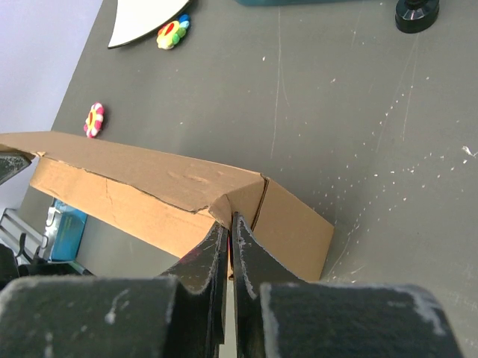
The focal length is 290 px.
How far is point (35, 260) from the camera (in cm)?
53.1
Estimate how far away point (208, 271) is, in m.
0.08
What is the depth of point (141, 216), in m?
0.21
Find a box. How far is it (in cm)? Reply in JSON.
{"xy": [165, 198], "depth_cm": 14.2}
